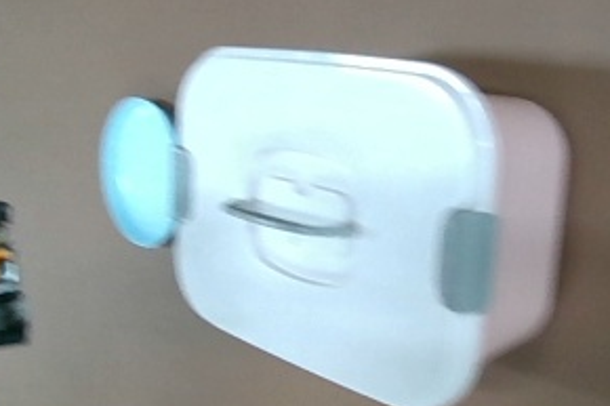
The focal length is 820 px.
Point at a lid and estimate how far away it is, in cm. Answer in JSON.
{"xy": [137, 148], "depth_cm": 101.5}
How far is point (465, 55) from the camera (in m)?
0.682
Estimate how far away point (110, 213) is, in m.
1.107
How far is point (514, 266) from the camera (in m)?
0.567
